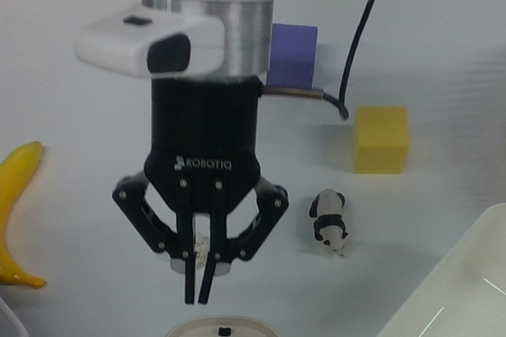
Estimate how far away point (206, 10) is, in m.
0.479
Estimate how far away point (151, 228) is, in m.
0.567
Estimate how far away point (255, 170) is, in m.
0.555
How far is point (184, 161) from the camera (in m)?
0.549
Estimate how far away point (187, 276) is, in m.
0.583
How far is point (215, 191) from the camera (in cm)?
54.9
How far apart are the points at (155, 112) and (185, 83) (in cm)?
3.3
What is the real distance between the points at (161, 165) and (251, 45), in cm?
11.0
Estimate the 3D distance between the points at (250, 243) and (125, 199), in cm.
9.7
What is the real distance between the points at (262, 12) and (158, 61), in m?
0.081
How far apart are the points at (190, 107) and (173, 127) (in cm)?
1.9
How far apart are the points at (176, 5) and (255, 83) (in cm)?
8.6
